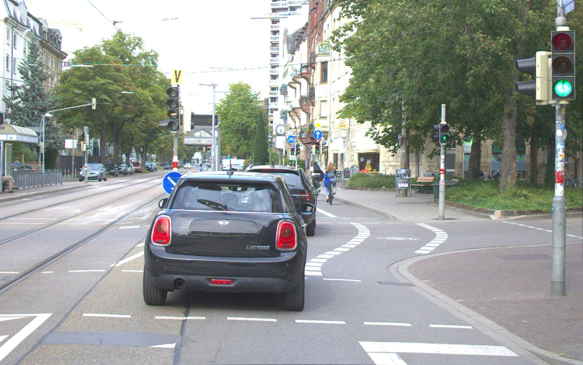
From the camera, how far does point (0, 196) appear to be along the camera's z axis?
1423 inches

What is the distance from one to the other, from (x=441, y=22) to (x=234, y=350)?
82.6 ft

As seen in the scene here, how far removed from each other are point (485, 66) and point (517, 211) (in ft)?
25.1

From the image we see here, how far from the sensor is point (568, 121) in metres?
40.0

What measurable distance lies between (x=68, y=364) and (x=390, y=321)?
13.1 ft

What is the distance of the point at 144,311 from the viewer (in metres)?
10.5

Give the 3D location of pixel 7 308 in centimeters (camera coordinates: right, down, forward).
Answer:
(-289, 132, 1067)

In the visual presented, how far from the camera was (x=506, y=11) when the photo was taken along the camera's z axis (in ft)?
102

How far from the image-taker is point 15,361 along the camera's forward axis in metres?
7.75

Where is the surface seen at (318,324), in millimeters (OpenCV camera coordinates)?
(281, 1416, 10180)

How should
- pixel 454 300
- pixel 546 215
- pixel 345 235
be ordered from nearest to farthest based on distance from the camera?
pixel 454 300 → pixel 345 235 → pixel 546 215

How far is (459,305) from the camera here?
12.2 metres

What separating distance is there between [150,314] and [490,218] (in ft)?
69.8

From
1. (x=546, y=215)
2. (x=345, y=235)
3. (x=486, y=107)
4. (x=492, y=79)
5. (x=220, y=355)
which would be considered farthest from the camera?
(x=486, y=107)

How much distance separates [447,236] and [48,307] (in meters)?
13.4

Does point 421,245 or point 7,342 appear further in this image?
point 421,245

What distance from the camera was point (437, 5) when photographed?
3290 cm

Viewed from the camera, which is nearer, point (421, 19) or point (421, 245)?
point (421, 245)

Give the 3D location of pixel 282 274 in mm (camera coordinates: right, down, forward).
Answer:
(-64, 921, 10110)

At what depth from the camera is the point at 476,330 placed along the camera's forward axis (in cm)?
1031

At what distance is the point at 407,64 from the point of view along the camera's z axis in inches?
1343

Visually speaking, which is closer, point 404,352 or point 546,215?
point 404,352

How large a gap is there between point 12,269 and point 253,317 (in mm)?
5414
